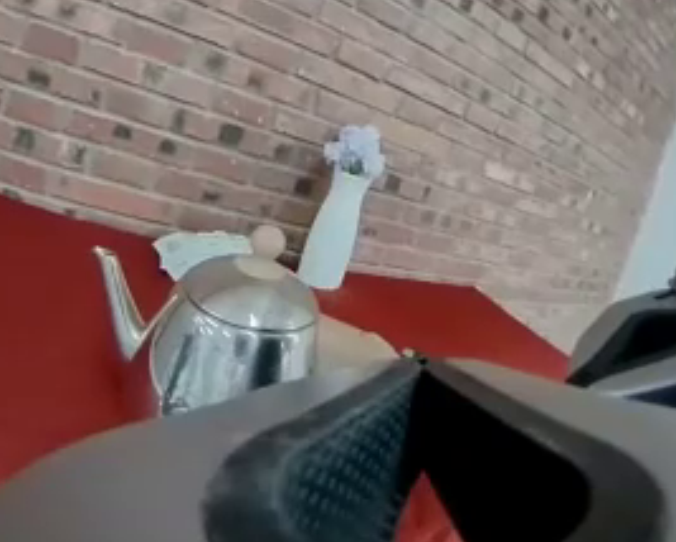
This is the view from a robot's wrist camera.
Question: Tell me how far it is between the kettle at (x=229, y=333) and the surface at (x=292, y=168). No need to be exact. Tell me briefly. If something is missing from the image, reply "can't see it".
Answer: Roughly 59 cm in a straight line.

Question: does the camera sit more than 40 cm from the surface at (x=391, y=46)
Answer: yes

